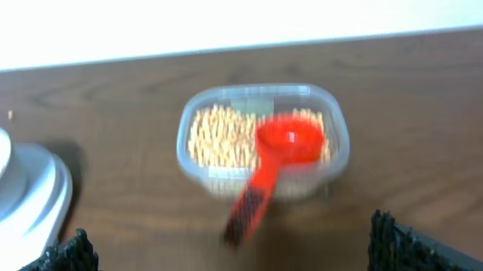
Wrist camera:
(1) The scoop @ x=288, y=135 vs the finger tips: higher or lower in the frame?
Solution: higher
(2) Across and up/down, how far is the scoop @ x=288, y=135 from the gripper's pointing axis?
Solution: right: 6 centimetres / down: 3 centimetres
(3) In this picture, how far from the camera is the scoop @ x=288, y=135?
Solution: 27 centimetres
